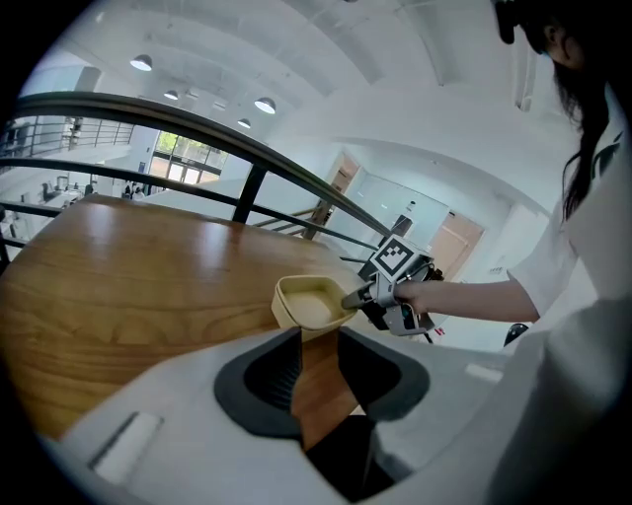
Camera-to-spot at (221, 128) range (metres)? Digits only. 0.33
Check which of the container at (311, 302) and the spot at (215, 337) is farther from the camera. container at (311, 302)
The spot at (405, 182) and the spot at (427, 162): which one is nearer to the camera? spot at (427, 162)
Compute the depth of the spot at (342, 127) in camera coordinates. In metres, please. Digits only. 2.40
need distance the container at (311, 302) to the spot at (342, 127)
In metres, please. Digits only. 3.36
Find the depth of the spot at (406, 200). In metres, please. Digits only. 3.25
